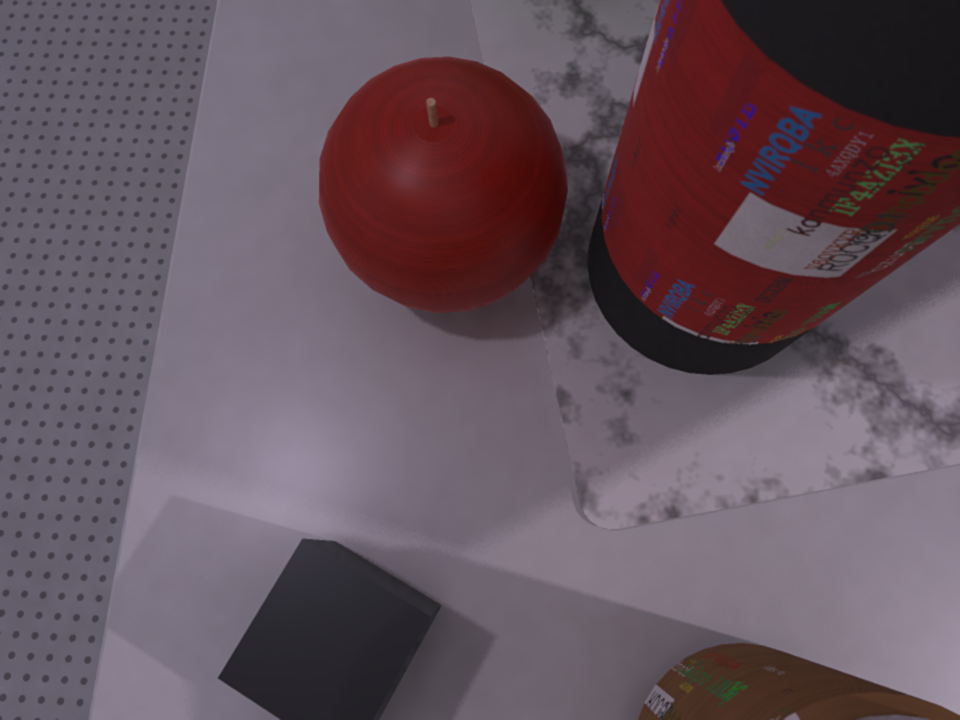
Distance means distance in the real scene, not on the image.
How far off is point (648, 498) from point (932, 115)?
6.56 inches

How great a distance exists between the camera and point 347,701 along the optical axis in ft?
0.651

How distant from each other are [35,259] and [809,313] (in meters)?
1.063

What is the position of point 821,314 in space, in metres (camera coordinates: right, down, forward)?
(0.097, -0.013, 0.203)

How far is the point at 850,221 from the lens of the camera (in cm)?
14.3

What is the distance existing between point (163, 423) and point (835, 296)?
22.9cm

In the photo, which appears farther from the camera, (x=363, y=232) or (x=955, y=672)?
(x=955, y=672)

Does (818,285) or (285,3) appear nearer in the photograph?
(818,285)

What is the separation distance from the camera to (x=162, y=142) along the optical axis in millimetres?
1026

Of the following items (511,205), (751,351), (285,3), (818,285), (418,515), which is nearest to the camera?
(818,285)

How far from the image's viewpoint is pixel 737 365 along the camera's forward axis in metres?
0.251

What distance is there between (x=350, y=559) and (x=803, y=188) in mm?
167

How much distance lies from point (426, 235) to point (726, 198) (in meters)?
0.087

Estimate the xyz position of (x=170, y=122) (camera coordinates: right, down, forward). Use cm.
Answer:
(-45.0, -34.5, 103.4)

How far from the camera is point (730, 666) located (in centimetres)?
20.3

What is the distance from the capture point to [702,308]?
20.6cm

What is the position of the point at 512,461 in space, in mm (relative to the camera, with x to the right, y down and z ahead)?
(12, 37, 259)

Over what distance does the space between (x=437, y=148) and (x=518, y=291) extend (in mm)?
84

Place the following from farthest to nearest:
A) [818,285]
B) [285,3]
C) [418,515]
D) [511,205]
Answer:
[285,3]
[418,515]
[511,205]
[818,285]

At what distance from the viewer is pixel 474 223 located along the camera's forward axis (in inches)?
8.16

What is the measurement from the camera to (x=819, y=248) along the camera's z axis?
0.156 meters

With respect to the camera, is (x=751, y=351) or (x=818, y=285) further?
(x=751, y=351)

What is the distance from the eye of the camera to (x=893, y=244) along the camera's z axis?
15.3 centimetres
